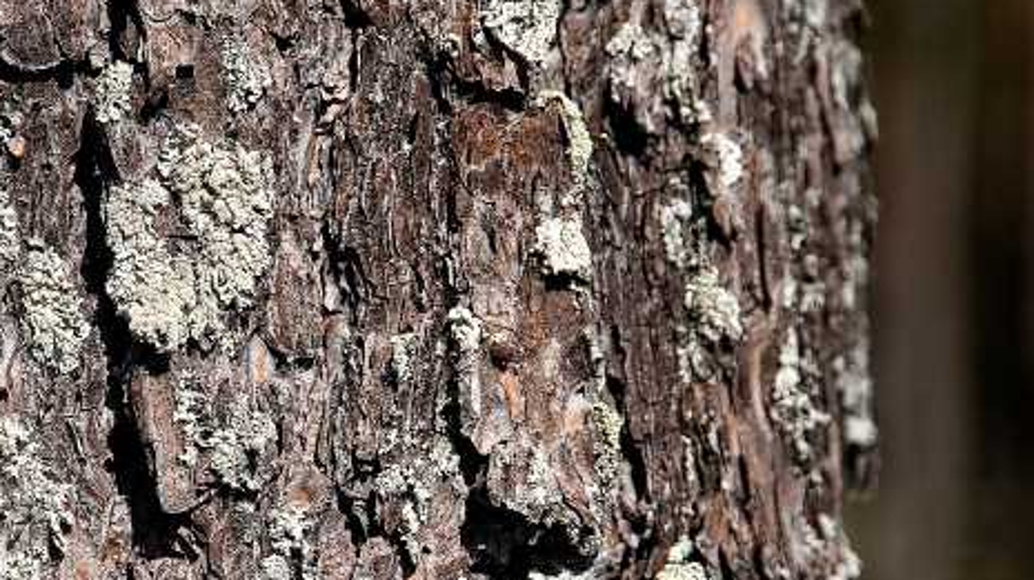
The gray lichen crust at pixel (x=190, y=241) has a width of 3.5 cm.
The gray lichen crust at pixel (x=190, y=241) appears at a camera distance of 57.2 cm.
